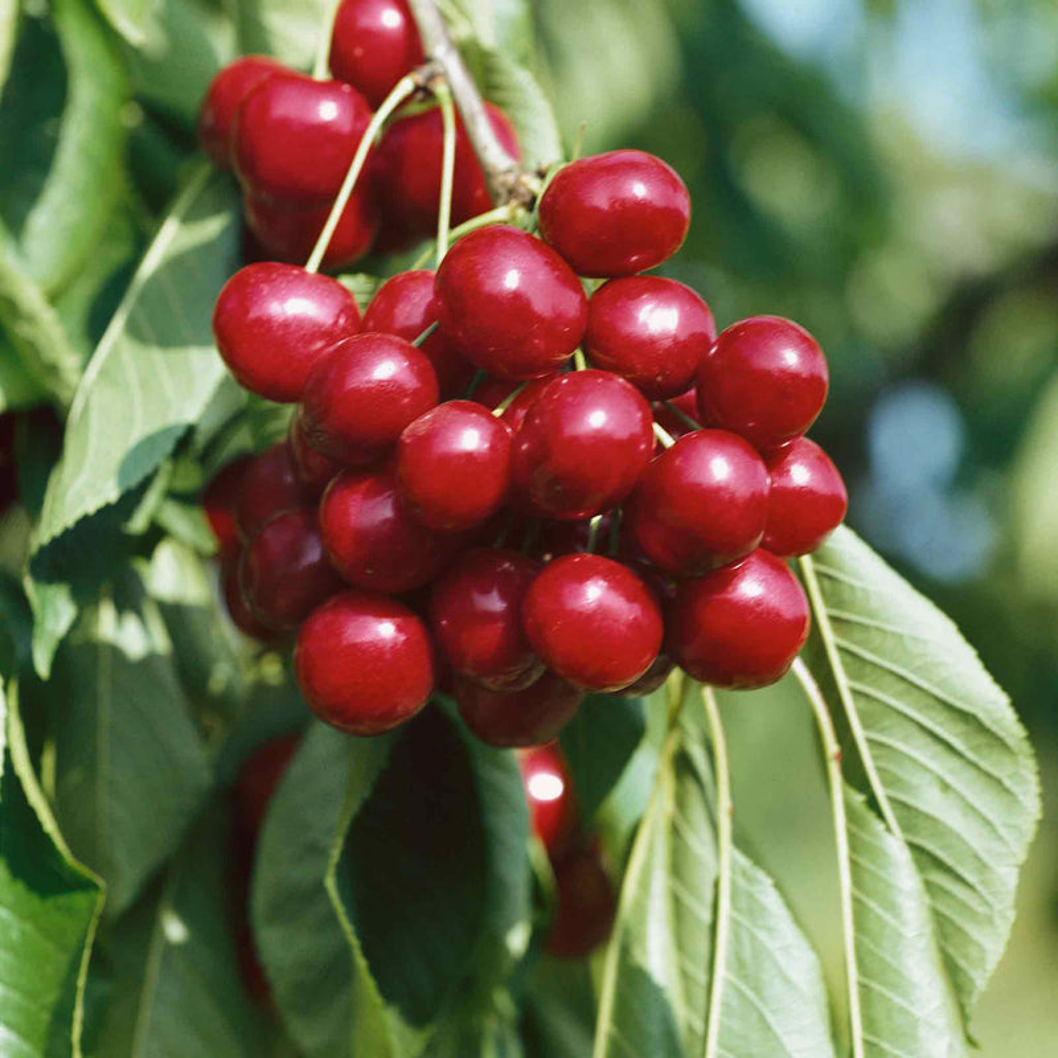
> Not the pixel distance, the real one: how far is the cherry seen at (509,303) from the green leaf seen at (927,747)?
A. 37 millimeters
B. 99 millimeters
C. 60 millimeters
B. 99 millimeters
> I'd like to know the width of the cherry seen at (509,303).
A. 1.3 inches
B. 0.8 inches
B. 0.8 inches
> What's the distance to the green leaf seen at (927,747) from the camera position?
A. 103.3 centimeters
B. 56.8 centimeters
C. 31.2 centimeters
C. 31.2 centimeters
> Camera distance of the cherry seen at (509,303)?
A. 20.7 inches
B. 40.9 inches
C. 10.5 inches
C. 10.5 inches
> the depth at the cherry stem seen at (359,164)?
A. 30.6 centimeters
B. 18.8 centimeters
A. 30.6 centimeters
